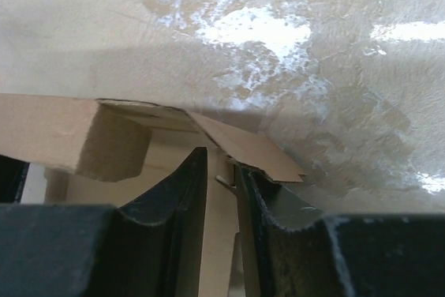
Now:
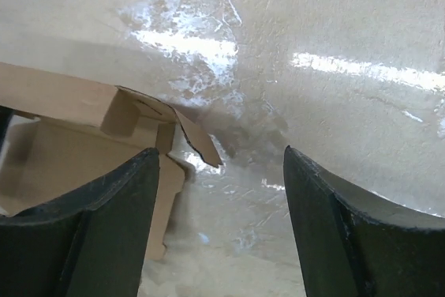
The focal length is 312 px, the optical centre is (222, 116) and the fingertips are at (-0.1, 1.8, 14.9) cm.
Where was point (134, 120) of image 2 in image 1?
[142, 145]
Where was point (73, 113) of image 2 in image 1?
[46, 151]
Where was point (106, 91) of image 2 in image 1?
[84, 110]
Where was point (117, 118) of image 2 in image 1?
[108, 150]
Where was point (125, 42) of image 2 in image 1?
[153, 33]
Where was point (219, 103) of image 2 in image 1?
[290, 100]
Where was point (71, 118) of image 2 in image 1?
[42, 159]
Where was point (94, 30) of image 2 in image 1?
[116, 26]
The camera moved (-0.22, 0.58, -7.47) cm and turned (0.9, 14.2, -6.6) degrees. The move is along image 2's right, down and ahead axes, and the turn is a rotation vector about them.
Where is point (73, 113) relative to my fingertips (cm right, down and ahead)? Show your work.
In image 1: (46, 151)
Lens distortion: small
Corrected for the turn = (46, 151) rotated by (-0.9, -14.2, 6.6) degrees = (-80, 134)
Disparity in x = -80 − 73 = -153 px
Pixels from centre = -80 − 222 = -302 px
Depth = (focal length × move right − pixels from centre × move ahead) / disparity = (312 × (-0.22) − (-302) × (-7.47)) / (-153) = (-68.64 − 2255.94) / (-153) = -2324.58 / (-153) = 15.2 cm
Right of the camera = (x − centre x) × depth / focal length = (73 − 222) × 15.2 / 312 = -7.3 cm
Down from the camera = (y − centre y) × depth / focal length = (113 − 116) × 15.2 / 312 = -0.1 cm
Offset = (right, down, depth) − fingertips = (-7.3, -0.1, 15.2) − (-0.1, 1.8, 14.9) = (-7.2, -1.9, 0.3) cm
Between the fingers? no
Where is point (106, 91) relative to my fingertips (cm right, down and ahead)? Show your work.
In image 1: (84, 110)
Lens distortion: small
Corrected for the turn = (84, 110) rotated by (-0.9, -14.2, 6.6) degrees = (-20, 91)
Disparity in x = -20 − 106 = -126 px
Pixels from centre = -20 − 222 = -242 px
Depth = (focal length × move right − pixels from centre × move ahead) / disparity = (312 × (-0.22) − (-242) × (-7.47)) / (-126) = (-68.64 − 1807.74) / (-126) = -1876.38 / (-126) = 14.9 cm
Right of the camera = (x − centre x) × depth / focal length = (106 − 222) × 14.9 / 312 = -5.5 cm
Down from the camera = (y − centre y) × depth / focal length = (91 − 116) × 14.9 / 312 = -1.2 cm
Offset = (right, down, depth) − fingertips = (-5.5, -1.2, 14.9) − (-0.1, 1.8, 14.9) = (-5.4, -3.0, 0.0) cm
Between the fingers? no
